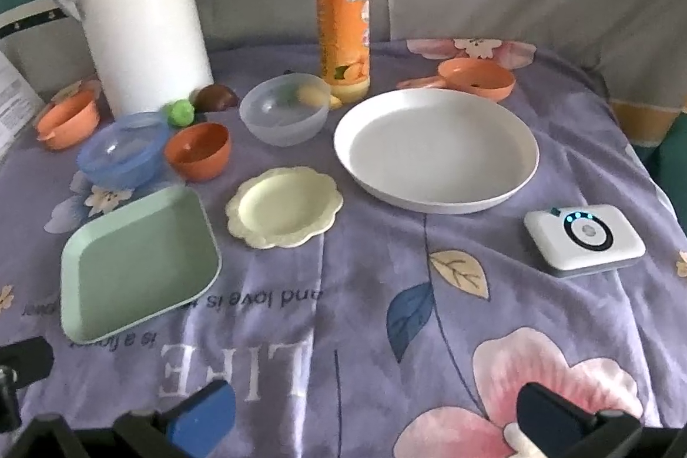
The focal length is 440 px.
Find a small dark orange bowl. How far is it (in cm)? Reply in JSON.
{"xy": [190, 147], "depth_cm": 39.7}
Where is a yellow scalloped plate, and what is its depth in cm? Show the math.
Location: (288, 205)
Opposite edges: (225, 211), (342, 204)
Apparent span = √((342 − 225)² + (211 − 204)²) = 117 px
Physical span ≈ 10.0 cm
Depth = focal length × physical span ÷ apparent span = 440 × 10.0 ÷ 117 = 37.6 cm
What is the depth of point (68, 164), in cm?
43.1
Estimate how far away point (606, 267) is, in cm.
30.2
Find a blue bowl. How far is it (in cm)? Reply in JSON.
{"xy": [105, 157], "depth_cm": 39.0}
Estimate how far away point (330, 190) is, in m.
0.368
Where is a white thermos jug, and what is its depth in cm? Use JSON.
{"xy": [134, 9], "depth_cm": 35.6}
